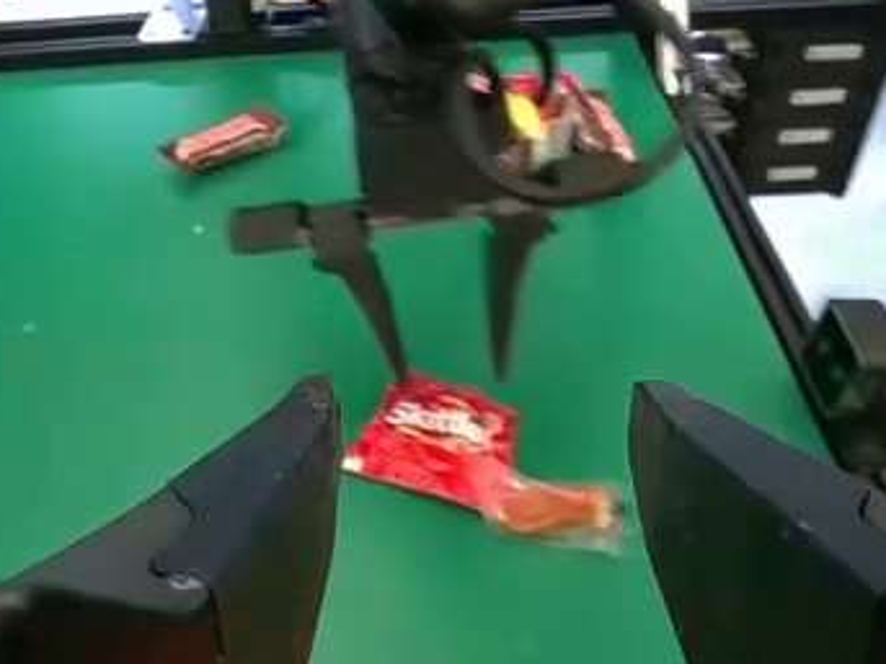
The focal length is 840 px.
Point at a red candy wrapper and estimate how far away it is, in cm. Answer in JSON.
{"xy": [440, 425], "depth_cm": 41.3}
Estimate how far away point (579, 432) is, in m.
0.416
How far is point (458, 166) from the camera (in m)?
0.352
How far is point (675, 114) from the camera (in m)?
0.634
